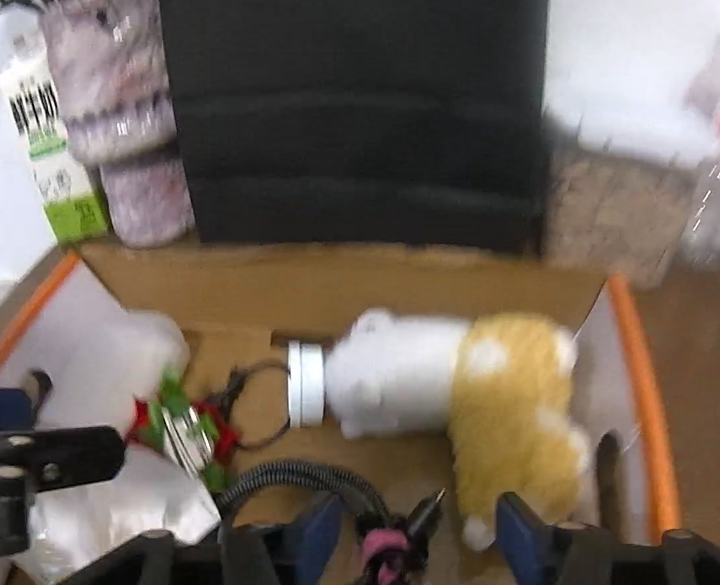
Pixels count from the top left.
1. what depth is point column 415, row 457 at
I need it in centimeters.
Estimated at 22.9 cm.
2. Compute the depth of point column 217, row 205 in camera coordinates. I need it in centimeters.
Approximately 37.1 cm.
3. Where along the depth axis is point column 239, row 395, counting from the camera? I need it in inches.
Roughly 10.8 in.
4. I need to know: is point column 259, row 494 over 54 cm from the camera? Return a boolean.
False
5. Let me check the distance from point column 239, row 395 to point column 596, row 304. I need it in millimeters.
It's about 200 mm.
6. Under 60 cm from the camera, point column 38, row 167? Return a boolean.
True
